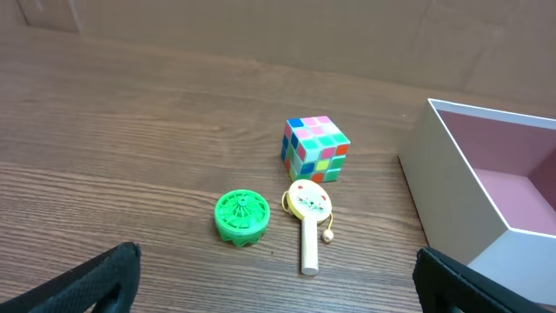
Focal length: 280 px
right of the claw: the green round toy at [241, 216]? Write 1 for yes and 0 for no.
0
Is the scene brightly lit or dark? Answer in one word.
Bright
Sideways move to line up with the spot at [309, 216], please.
1.2 inches to the right.
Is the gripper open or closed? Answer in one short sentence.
The gripper is open.
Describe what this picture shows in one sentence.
A gripper's two dark fingers frame a wooden surface holding a multicoloured puzzle cube, a round green object, a white-handled toy with a round head, and a white box with a pink interior.
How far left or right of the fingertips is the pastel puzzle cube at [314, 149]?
1.5 inches to the right.
